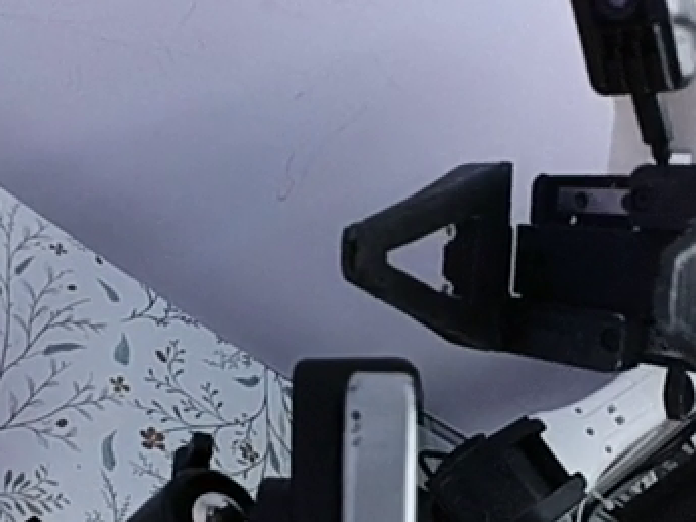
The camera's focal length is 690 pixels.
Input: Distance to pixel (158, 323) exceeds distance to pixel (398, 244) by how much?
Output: About 315 mm
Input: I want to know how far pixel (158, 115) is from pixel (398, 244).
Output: About 392 mm
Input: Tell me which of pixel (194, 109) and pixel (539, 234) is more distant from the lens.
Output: Pixel (194, 109)
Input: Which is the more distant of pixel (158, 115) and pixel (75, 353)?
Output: Pixel (158, 115)
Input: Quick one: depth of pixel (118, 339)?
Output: About 474 mm
